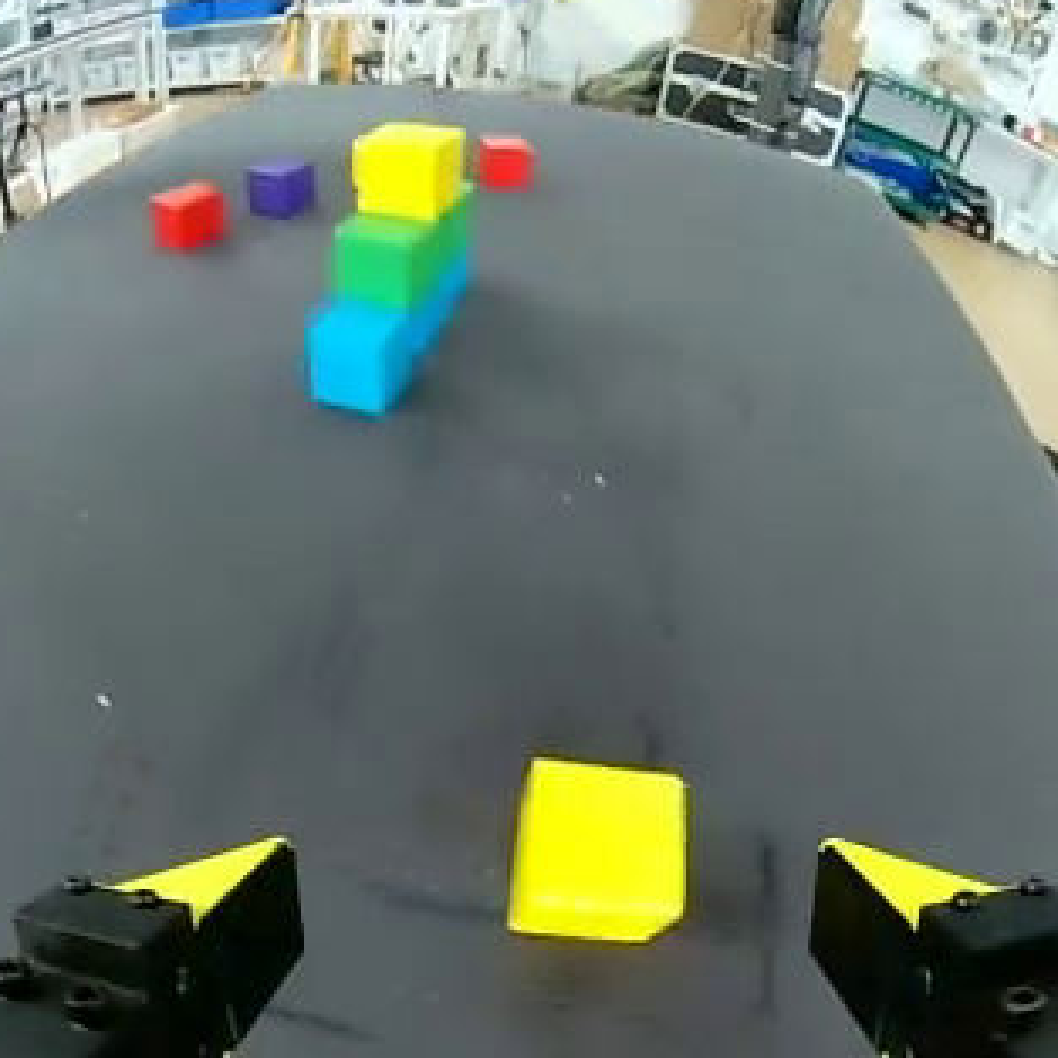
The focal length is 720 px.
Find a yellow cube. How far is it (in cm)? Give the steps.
Location: (603, 829)
Edge pixels: (518, 844), (683, 859)
Apparent size = sqrt((683 - 518)^2 + (859 - 844)^2) = 166 px
True size ≈ 3.2 cm
Distance = focal length * true size / apparent size = 720 * 3.2 / 166 = 13.9 cm
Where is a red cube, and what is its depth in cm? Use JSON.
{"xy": [190, 211], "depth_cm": 29.8}
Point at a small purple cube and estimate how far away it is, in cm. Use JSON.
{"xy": [278, 187], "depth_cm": 33.4}
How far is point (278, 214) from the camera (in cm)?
34.7
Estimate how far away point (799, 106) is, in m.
2.023
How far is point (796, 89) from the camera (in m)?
1.965
